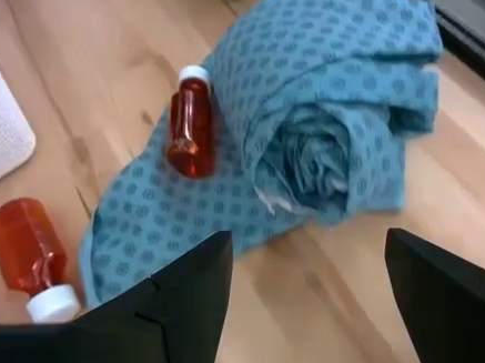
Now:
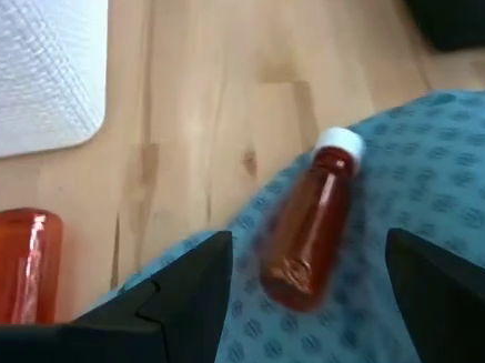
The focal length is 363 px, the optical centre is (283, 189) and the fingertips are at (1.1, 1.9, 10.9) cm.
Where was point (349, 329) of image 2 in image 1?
[236, 169]
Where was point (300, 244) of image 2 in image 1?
[183, 132]
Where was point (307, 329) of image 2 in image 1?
[215, 182]
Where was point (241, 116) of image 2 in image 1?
[127, 94]
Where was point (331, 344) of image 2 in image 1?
[230, 181]
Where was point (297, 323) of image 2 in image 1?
[209, 183]
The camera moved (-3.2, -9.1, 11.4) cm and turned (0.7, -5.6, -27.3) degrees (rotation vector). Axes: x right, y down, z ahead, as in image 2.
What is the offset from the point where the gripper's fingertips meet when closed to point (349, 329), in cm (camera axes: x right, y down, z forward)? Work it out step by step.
Same point in image 1: (236, 169)
Lens distortion: small
Corrected for the turn = (236, 169) rotated by (-0.7, 5.6, 27.3) degrees = (284, 162)
Disparity in y = 162 − 329 = -167 px
Pixels from centre = 162 − 189 = -27 px
Depth = (focal length × move down − pixels from centre × move ahead) / disparity = (363 × (-9.1) − (-27) × 11.4) / (-167) = (-3303.3 − (-307.8)) / (-167) = -2995.5 / (-167) = 17.9 cm
Right of the camera = (x − centre x) × depth / focal length = (349 − 283) × 17.9 / 363 = 3.3 cm
Down from the camera = (y − centre y) × depth / focal length = (329 − 189) × 17.9 / 363 = 6.9 cm
Offset = (right, down, depth) − fingertips = (3.3, 6.9, 17.9) − (1.1, 1.9, 10.9) = (2.2, 5.0, 7.0) cm
Is that point where the fingertips would close? no
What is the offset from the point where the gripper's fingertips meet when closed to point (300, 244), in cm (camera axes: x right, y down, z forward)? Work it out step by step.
Same point in image 1: (183, 132)
Lens distortion: small
Corrected for the turn = (183, 132) rotated by (-0.7, 5.6, 27.3) degrees = (254, 107)
Disparity in y = 107 − 244 = -137 px
Pixels from centre = 107 − 189 = -82 px
Depth = (focal length × move down − pixels from centre × move ahead) / disparity = (363 × (-9.1) − (-82) × 11.4) / (-137) = (-3303.3 − (-934.8)) / (-137) = -2368.5 / (-137) = 17.3 cm
Right of the camera = (x − centre x) × depth / focal length = (300 − 283) × 17.3 / 363 = 0.8 cm
Down from the camera = (y − centre y) × depth / focal length = (244 − 189) × 17.3 / 363 = 2.6 cm
Offset = (right, down, depth) − fingertips = (0.8, 2.6, 17.3) − (1.1, 1.9, 10.9) = (-0.3, 0.7, 6.4) cm
Is that point where the fingertips would close? no
